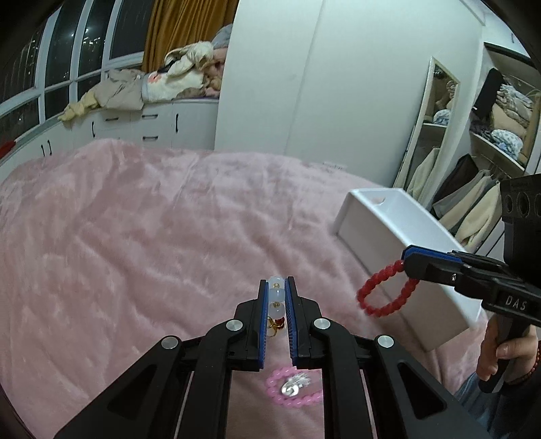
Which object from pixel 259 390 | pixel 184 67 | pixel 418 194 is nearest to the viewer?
pixel 259 390

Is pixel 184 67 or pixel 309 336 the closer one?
pixel 309 336

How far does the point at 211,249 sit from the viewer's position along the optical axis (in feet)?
0.981

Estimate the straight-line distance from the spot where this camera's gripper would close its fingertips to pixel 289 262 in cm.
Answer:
18.2

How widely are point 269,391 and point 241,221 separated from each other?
0.263 metres

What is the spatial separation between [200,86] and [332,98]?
809mm

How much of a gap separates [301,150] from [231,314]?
3.758ft

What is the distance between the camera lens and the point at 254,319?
0.085 metres

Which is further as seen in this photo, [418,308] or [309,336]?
[418,308]

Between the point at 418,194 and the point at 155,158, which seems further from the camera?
the point at 418,194

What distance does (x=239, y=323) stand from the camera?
7.8cm

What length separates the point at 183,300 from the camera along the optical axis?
0.233 m

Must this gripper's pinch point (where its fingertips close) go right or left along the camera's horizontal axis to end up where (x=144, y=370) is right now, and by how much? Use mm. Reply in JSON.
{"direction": "left", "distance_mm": 43}

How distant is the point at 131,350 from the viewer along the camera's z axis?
167 mm

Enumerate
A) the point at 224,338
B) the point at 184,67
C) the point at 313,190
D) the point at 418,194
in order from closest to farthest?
1. the point at 224,338
2. the point at 313,190
3. the point at 184,67
4. the point at 418,194

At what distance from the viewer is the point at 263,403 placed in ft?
0.542

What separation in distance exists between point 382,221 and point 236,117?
92.0 centimetres

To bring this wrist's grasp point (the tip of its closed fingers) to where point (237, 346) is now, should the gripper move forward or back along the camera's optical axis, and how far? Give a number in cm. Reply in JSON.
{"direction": "back", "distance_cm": 6.1}

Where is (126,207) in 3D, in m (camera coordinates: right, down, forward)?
(-0.256, -0.045, 0.299)

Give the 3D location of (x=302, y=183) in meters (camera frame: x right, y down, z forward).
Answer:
(0.071, -0.115, 0.472)

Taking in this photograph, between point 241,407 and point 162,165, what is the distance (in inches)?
19.84

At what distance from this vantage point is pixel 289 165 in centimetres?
53.2

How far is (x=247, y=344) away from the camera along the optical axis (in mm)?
71

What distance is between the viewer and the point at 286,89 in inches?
32.64

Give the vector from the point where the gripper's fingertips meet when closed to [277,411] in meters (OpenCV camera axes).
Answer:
(0.006, 0.155, 0.029)

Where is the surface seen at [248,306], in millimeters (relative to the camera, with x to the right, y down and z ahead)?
(-11, 35, 94)

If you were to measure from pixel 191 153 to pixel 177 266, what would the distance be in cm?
39.0
